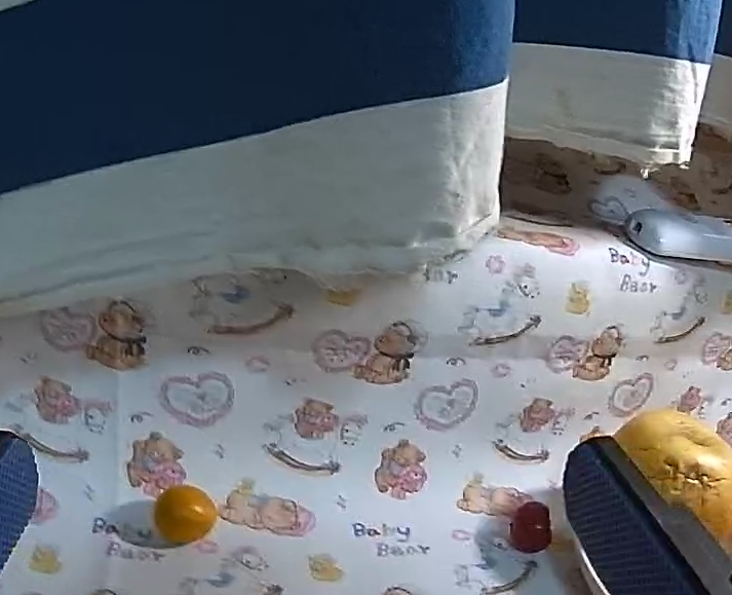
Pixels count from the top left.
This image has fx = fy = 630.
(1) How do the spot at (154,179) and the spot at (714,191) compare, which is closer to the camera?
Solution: The spot at (154,179)
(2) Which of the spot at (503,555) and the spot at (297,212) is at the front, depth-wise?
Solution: The spot at (297,212)
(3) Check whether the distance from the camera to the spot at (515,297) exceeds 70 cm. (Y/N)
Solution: N
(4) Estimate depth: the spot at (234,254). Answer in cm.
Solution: About 20.8 cm
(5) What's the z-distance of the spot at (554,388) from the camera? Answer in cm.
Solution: About 35.6 cm
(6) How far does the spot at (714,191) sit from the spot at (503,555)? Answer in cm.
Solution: About 35.7 cm
